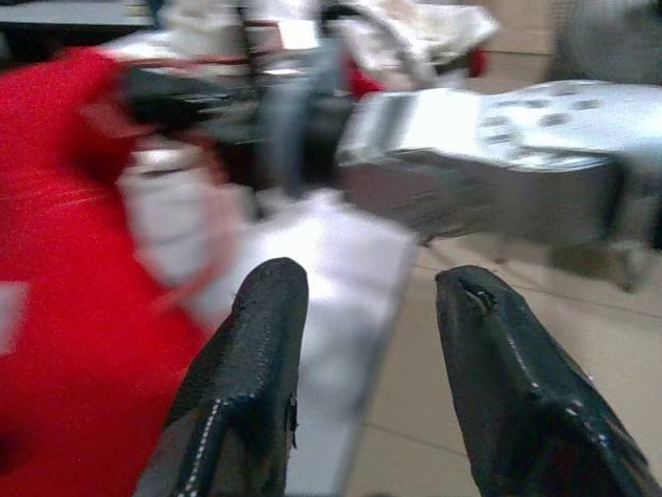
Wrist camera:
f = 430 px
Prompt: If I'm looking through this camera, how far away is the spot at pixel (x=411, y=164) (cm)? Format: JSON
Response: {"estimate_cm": 15.5}

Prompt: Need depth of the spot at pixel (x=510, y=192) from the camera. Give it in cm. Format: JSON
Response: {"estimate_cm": 14.4}

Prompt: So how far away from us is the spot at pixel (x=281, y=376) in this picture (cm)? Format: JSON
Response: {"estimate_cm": 6.4}

